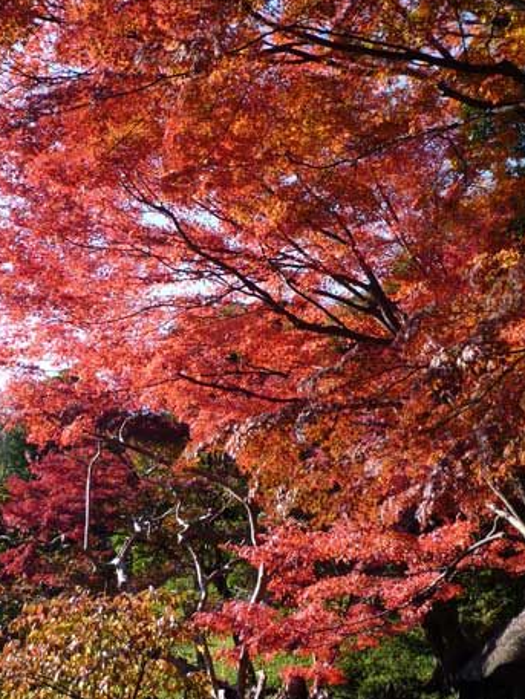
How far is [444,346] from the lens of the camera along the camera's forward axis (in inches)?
220

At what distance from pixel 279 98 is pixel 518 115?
1954 millimetres

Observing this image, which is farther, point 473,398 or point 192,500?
point 192,500

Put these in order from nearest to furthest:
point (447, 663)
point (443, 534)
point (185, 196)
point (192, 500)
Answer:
point (185, 196) < point (443, 534) < point (447, 663) < point (192, 500)

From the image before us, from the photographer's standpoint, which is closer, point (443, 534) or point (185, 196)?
point (185, 196)

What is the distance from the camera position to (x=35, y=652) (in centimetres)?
684

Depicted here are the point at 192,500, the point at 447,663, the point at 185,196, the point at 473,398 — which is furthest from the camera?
the point at 192,500

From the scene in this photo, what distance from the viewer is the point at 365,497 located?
7.09 metres

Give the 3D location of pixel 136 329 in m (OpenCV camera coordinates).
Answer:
(-1.48, -0.25, 8.59)

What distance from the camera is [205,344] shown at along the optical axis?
8.74 m

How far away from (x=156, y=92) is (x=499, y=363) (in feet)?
10.7

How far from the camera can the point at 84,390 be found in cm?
1058

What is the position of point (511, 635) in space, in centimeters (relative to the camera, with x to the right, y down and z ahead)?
(380, 433, 1118)

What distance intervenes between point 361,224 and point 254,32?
148 inches

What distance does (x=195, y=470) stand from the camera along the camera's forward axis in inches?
560

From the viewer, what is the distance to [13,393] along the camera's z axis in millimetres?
10660

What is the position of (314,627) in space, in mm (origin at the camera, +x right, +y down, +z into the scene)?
(598, 3134, 8400)

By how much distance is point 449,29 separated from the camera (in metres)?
5.62

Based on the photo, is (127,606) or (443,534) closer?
(127,606)

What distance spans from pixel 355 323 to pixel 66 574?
8280 millimetres

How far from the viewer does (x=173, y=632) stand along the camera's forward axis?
7025 mm

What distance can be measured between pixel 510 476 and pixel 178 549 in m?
11.7

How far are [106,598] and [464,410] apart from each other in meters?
4.41
